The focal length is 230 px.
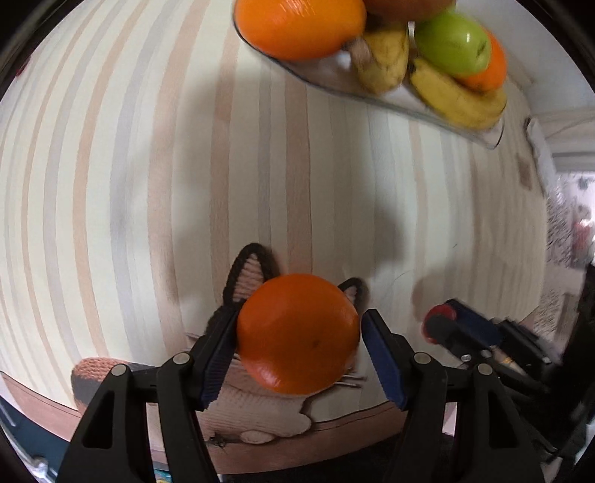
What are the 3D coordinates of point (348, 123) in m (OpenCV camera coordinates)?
(0.032, -0.075, 0.129)

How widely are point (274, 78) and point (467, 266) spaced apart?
0.217 meters

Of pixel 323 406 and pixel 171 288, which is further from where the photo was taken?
pixel 323 406

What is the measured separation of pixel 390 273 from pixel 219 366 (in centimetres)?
11.9

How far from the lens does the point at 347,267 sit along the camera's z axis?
0.137 meters

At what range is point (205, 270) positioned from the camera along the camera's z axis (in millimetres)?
116

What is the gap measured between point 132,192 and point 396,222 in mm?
163

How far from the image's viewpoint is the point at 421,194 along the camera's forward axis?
148 millimetres

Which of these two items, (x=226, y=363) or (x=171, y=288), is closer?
(x=226, y=363)

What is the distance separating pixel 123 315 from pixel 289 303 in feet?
0.341

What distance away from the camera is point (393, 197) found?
14.2 cm

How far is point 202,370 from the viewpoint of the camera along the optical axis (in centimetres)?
6.7

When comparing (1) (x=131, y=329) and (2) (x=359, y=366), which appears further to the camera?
(2) (x=359, y=366)

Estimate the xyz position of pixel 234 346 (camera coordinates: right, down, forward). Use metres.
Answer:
(-0.029, 0.048, 0.095)

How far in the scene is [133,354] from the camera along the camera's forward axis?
106mm

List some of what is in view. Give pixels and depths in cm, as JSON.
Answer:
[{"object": "orange", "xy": [299, 335], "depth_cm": 8.7}, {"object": "cat-shaped mat", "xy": [253, 410], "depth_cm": 12.8}]

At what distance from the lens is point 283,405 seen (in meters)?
0.134

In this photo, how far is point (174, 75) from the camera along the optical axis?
10.0 cm
